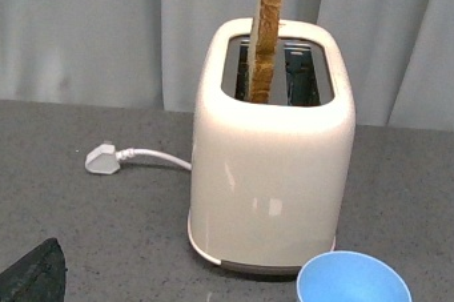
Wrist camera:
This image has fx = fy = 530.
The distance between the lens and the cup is 40.9 centimetres.
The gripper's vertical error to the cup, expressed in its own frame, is 23.1 centimetres down.
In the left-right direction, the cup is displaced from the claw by 8.4 centimetres to the right.
